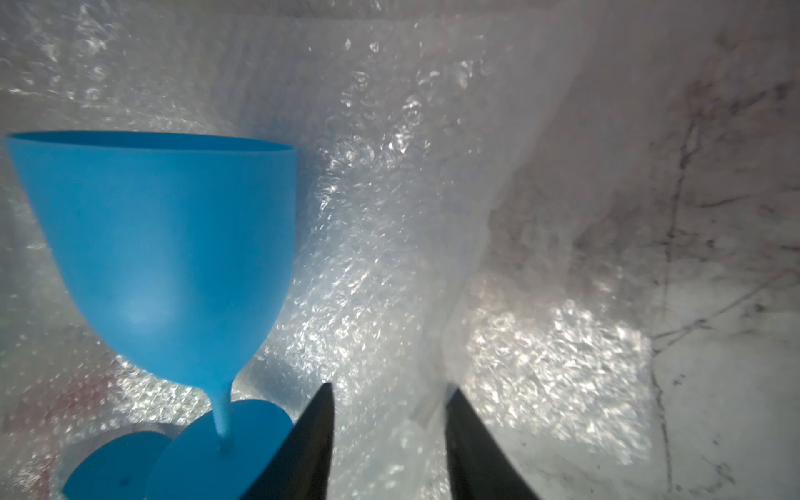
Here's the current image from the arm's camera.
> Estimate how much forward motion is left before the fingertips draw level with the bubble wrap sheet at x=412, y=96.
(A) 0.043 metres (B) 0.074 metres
(B) 0.074 metres
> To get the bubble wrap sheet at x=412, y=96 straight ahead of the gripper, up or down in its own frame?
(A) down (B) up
(B) up
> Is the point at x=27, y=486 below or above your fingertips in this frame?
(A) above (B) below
(B) below
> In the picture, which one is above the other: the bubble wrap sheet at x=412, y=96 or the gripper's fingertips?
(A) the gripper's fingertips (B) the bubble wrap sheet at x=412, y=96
(B) the bubble wrap sheet at x=412, y=96
